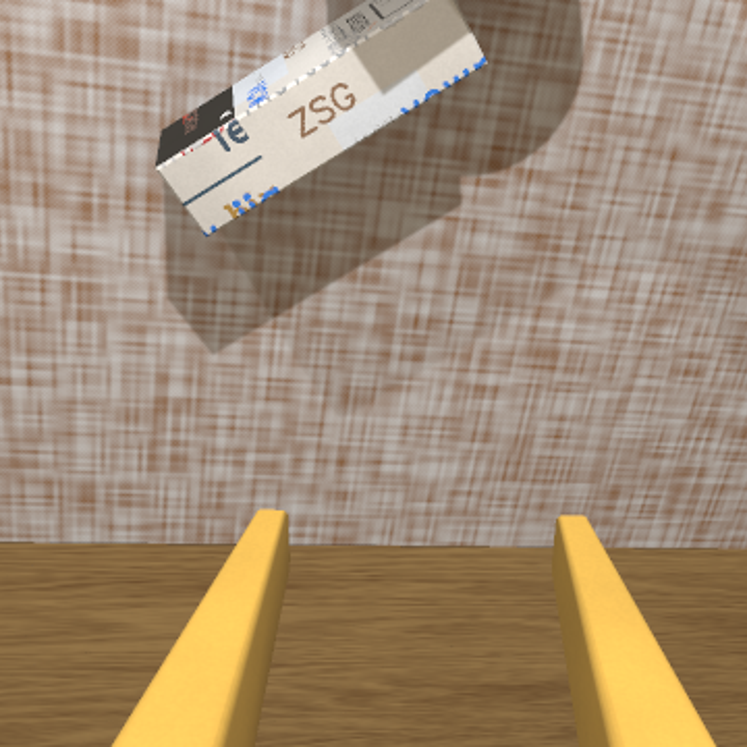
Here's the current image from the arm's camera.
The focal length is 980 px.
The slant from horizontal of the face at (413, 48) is 0°.
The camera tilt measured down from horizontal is 60°.
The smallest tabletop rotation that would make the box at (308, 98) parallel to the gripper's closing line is 30°.
